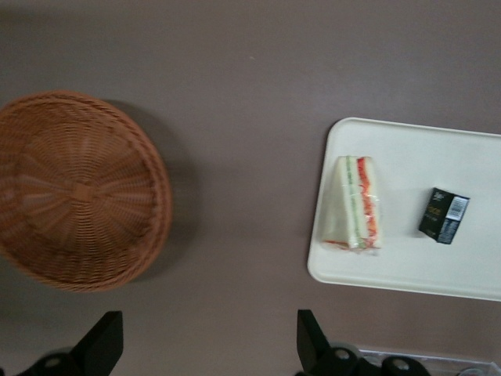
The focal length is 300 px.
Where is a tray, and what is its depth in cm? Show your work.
Pixel: (462, 267)
Edges: (402, 291), (420, 126)
Size in pixels = sqrt((420 - 402)^2 + (291 - 126)^2) = 166 px
Physical size: about 27.0 cm
Distance from the camera = focal length * physical size / size in pixels = 300 * 27.0 / 166 = 48.8 cm
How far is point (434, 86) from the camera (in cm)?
44.1
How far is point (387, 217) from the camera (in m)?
0.483
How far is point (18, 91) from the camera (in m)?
0.454
